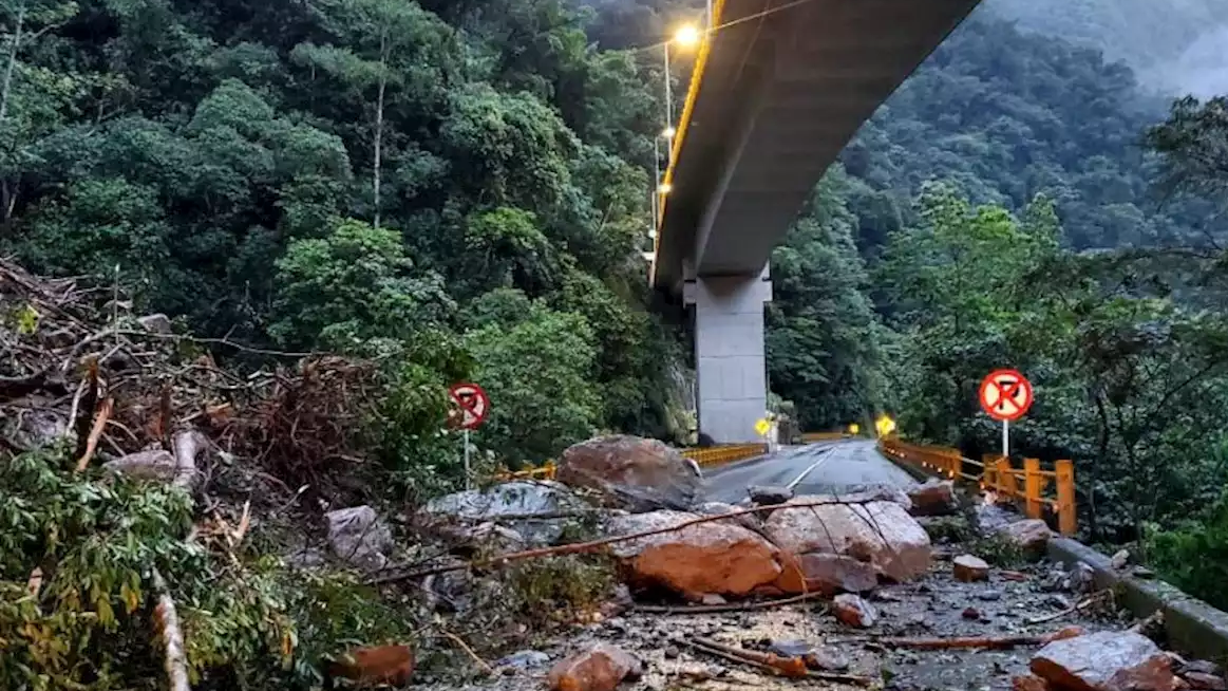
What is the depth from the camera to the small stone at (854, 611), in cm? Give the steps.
Edge pixels: (832, 598), (875, 623)
Real span across the line of sight ≈ 32.1 cm
Span in the image = √((875 − 832)² + (623 − 598)²) = 50 px
Focal length ≈ 950 px
Distance = focal length × real span / span in the image = 950 × 32.1 / 50 = 609.9 cm
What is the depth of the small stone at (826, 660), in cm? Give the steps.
Edge pixels: (804, 658), (848, 660)
Real span across the line of sight ≈ 24.4 cm
Span in the image = √((848 − 804)² + (660 − 658)²) = 44 px
Distance = focal length × real span / span in the image = 950 × 24.4 / 44 = 526.8 cm
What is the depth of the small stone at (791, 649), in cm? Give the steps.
Edge pixels: (770, 647), (813, 647)
Real span across the line of sight ≈ 24.7 cm
Span in the image = 813 − 770 = 43 px
Distance = focal length × real span / span in the image = 950 × 24.7 / 43 = 545.7 cm
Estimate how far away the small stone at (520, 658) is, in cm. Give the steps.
Edge pixels: (501, 659), (550, 659)
Real span across the line of sight ≈ 27.8 cm
Span in the image = 550 − 501 = 49 px
Distance = focal length × real span / span in the image = 950 × 27.8 / 49 = 539.0 cm
